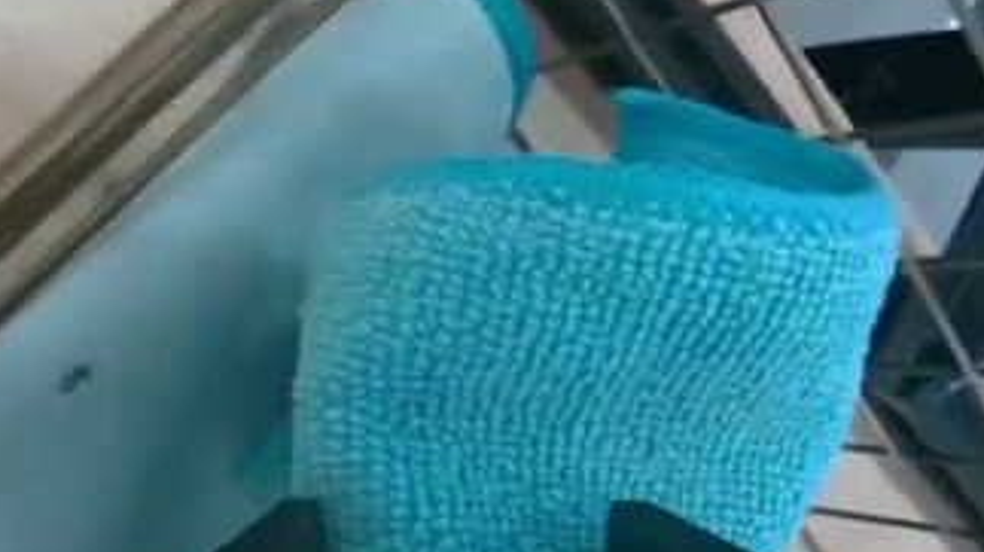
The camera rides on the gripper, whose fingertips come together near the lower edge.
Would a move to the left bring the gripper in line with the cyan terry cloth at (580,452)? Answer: No
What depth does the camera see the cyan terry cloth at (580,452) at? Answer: 11 centimetres
